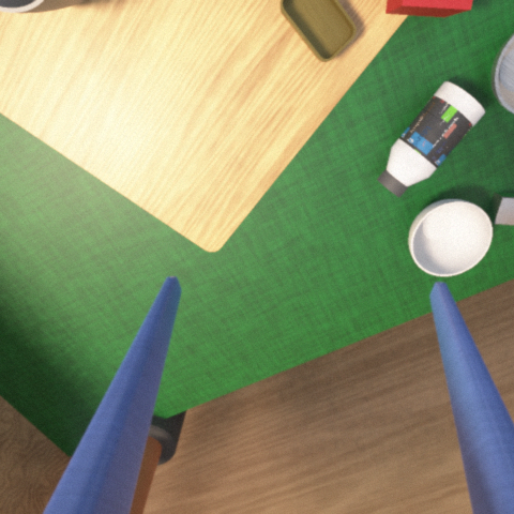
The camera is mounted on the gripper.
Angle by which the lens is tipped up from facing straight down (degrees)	26
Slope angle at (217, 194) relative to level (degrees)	0
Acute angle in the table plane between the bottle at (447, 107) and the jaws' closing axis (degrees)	54
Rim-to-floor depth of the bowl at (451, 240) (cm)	4.2
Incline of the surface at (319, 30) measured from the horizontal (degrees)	0
